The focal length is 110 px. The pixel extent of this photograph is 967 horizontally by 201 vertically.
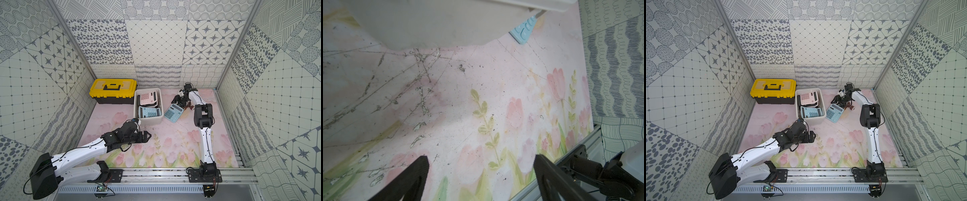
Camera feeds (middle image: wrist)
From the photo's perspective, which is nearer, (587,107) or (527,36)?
(527,36)

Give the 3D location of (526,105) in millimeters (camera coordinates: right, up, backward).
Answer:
(114, -18, -284)

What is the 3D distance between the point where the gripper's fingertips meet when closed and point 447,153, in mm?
109

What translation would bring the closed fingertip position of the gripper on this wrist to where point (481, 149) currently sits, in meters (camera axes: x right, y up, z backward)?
(0.000, -0.042, -0.119)

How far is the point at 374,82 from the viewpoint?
0.471 feet

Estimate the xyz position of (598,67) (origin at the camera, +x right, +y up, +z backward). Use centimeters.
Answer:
(53.3, 13.1, -51.1)

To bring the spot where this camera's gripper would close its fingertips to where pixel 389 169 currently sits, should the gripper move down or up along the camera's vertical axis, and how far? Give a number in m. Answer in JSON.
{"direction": "down", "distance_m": 0.037}

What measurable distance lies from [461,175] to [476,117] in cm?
9.5

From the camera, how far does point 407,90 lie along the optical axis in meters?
0.160

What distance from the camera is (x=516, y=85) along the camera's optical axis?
0.270m

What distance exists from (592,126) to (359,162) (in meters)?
0.724

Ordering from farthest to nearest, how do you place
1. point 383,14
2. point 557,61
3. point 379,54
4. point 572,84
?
point 572,84
point 557,61
point 379,54
point 383,14

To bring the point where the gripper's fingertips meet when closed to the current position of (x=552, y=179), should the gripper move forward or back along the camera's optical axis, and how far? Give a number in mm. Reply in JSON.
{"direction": "back", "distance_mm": 21}

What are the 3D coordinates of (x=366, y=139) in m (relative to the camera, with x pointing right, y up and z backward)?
(-0.140, -0.048, -0.137)

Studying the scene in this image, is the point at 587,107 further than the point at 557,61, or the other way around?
the point at 587,107

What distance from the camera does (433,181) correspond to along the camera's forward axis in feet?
0.560

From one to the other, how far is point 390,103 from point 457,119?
9.5 cm

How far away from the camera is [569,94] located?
400mm

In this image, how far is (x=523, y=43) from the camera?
28.2 cm

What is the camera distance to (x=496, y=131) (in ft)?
0.769

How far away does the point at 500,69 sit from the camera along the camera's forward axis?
0.248 meters

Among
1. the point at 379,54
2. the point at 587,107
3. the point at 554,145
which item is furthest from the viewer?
the point at 587,107

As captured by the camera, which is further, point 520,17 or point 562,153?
point 562,153

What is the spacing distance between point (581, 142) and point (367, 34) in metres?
0.640

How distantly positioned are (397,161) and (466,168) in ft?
0.341

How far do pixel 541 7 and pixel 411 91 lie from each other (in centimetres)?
17.7

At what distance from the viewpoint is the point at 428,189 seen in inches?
6.57
